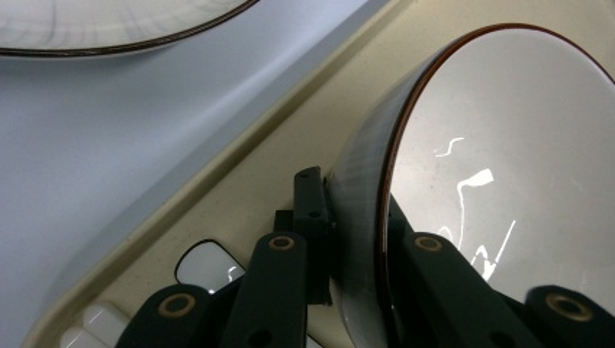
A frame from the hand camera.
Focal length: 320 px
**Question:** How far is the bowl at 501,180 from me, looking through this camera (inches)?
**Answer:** 5.0 inches

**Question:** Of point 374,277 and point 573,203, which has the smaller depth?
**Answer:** point 374,277

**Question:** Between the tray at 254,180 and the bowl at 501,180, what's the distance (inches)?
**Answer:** 3.9 inches

